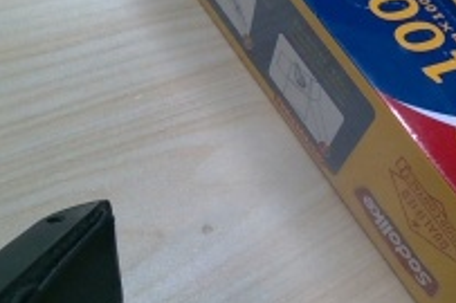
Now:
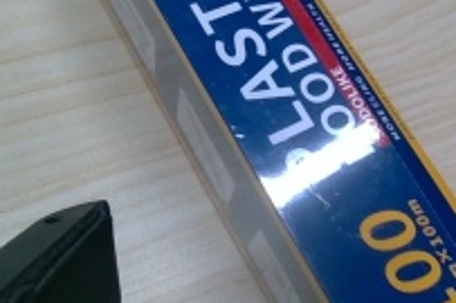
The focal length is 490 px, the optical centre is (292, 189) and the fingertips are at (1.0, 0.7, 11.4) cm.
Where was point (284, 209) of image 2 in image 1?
out of view
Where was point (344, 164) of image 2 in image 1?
out of view
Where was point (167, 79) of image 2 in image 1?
out of view
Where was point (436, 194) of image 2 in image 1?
out of view
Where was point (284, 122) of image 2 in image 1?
out of view
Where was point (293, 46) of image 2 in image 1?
out of view
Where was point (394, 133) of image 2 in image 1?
out of view
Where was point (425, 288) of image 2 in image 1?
[431, 49]
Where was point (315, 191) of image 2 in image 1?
out of view
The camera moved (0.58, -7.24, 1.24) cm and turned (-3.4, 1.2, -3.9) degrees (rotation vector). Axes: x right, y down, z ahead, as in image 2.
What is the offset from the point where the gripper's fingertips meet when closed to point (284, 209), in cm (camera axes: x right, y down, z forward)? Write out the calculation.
Match in image 1: out of view, so can't triangulate
Estimated depth ≈ 12.6 cm
Right of the camera = (x - centre x) · depth / focal length = (284 - 292) · 12.6 / 490 = -0.2 cm
Down from the camera = (y - centre y) · depth / focal length = (209 - 189) · 12.6 / 490 = 0.5 cm
Offset = (right, down, depth) - fingertips = (-0.2, 0.5, 12.6) - (1.0, 0.7, 11.4) = (-1.2, -0.2, 1.2) cm
Is that point where the fingertips would close? maybe
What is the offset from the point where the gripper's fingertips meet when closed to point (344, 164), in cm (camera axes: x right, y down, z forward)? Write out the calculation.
Match in image 1: out of view, so can't triangulate
Estimated depth ≈ 13.3 cm
Right of the camera = (x - centre x) · depth / focal length = (344 - 292) · 13.3 / 490 = 1.4 cm
Down from the camera = (y - centre y) · depth / focal length = (164 - 189) · 13.3 / 490 = -0.7 cm
Offset = (right, down, depth) - fingertips = (1.4, -0.7, 13.3) - (1.0, 0.7, 11.4) = (0.4, -1.4, 1.9) cm
Is that point where the fingertips would close? no
